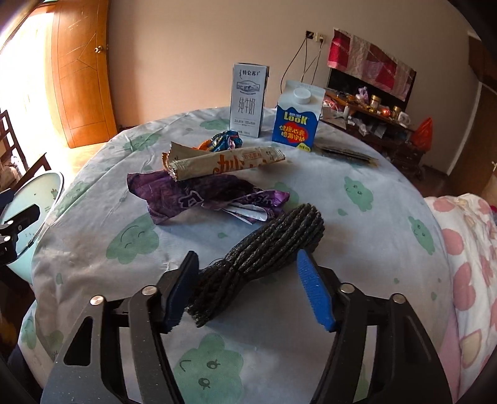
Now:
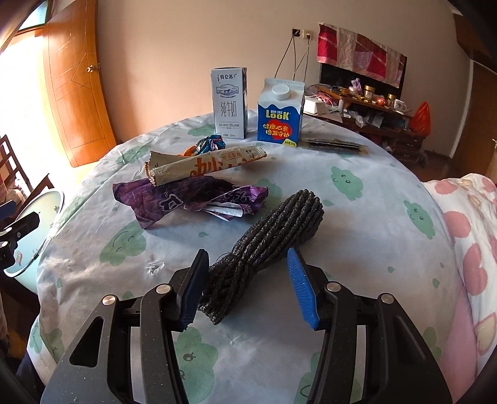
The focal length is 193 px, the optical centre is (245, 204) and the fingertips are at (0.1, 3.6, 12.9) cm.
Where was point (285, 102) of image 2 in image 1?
[305, 107]
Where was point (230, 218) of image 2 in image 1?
[253, 222]
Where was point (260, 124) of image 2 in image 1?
[276, 125]
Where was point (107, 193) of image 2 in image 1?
[114, 181]
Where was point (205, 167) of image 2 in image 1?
[228, 165]
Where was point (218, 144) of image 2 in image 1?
[235, 140]
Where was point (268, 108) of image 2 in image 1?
[287, 110]
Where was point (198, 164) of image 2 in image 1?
[220, 162]
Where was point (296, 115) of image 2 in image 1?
[314, 120]
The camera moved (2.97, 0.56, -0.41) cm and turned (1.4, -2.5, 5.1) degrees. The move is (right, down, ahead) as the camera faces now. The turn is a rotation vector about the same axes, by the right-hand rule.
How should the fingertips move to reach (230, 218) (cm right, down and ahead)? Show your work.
In image 1: (253, 222)
Lens distortion: small
Corrected for the turn = (253, 222) rotated by (-1.4, 2.5, -5.1) degrees = (263, 226)
Parallax in x = 263 − 230 = 33 px
Pixels from centre = 263 − 245 = 18 px
Depth = (focal length × move right − pixels from centre × move ahead) / parallax = (193 × 2.97 − 18 × (-0.41)) / 33 = (573.21 − (-7.38)) / 33 = 580.59 / 33 = 17.6 cm
Right of the camera = (x − centre x) × depth / focal length = (230 − 245) × 17.6 / 193 = -1.4 cm
Down from the camera = (y − centre y) × depth / focal length = (218 − 204) × 17.6 / 193 = 1.3 cm
From the fingertips = (right, down, depth) − fingertips = (-1.4, 1.3, 17.6) − (0.1, 3.6, 12.9) = (-1.5, -2.3, 4.7) cm
Would the fingertips close on that exact spot? no
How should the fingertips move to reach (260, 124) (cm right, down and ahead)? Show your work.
In image 1: (276, 125)
Lens distortion: too large to triangulate
Depth by eye ≈ 31.9 cm
Right of the camera ≈ 2.5 cm
Down from the camera ≈ -14.1 cm
From the fingertips = (right, down, depth) − fingertips = (2.5, -14.1, 31.9) − (0.1, 3.6, 12.9) = (2.4, -17.7, 19.0) cm
Would the fingertips close on that exact spot? no
